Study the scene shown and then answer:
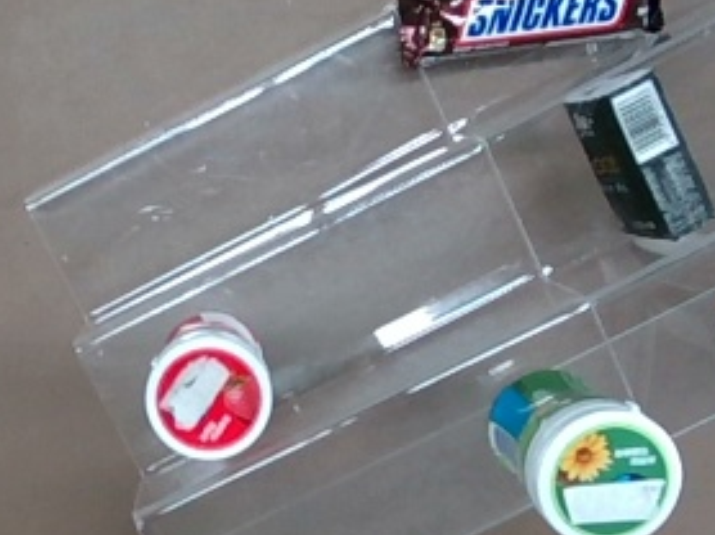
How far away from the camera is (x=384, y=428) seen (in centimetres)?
58.5

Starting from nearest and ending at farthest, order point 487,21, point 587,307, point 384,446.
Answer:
point 587,307
point 487,21
point 384,446

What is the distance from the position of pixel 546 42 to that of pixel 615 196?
0.097 m

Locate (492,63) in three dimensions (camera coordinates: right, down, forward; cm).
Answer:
(7.1, -10.9, 56.8)

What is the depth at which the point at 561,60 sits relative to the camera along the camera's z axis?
56.8cm

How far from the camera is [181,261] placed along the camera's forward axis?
561 mm

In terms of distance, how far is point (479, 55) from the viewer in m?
0.552

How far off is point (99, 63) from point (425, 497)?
29.5cm

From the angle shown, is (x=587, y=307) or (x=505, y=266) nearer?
(x=587, y=307)

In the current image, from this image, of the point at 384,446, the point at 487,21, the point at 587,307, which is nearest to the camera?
the point at 587,307

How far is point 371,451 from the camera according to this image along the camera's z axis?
0.586 m

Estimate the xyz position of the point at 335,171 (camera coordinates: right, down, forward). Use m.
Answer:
(-0.013, -0.053, 0.567)

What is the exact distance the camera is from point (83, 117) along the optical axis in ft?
1.807

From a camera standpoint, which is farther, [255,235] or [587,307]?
[255,235]

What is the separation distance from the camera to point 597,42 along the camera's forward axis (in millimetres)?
560

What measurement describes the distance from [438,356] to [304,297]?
0.268 ft

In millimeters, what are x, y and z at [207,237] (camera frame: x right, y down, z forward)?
(-83, -16, 562)

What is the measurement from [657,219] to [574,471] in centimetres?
16.7

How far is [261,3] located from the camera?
1.823ft

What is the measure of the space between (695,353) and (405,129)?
7.40 inches

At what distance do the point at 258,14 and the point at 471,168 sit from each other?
0.472ft

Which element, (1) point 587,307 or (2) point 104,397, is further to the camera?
(2) point 104,397

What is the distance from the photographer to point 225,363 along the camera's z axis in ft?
1.330
